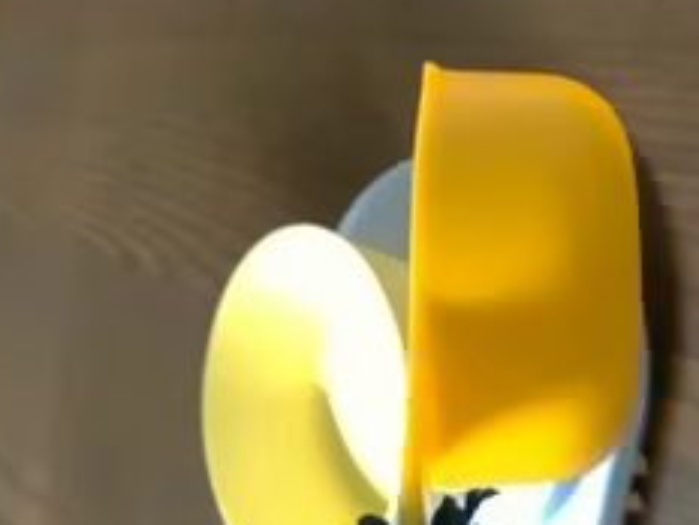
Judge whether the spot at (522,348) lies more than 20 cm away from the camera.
No
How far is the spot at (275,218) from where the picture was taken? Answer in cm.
Around 49.8 cm
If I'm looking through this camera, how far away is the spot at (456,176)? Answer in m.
Around 0.120 m
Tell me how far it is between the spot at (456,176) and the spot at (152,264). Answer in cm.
Around 50.2 cm
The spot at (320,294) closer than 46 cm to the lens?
Yes
